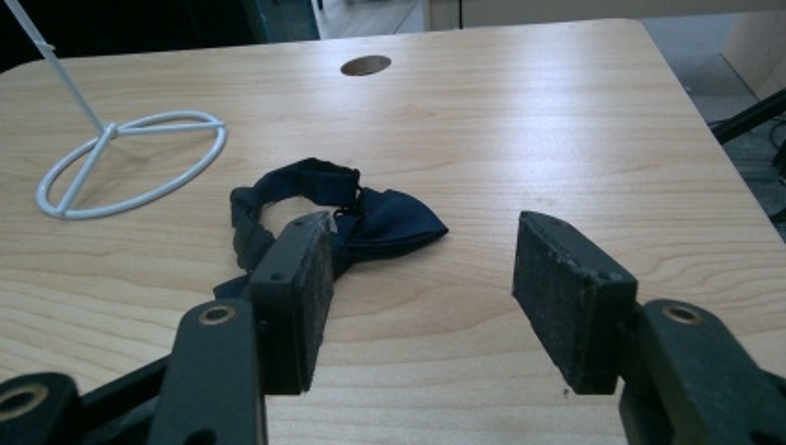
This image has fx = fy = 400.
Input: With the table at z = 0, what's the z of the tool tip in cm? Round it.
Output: 6 cm
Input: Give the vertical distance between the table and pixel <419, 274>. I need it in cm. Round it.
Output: 0 cm
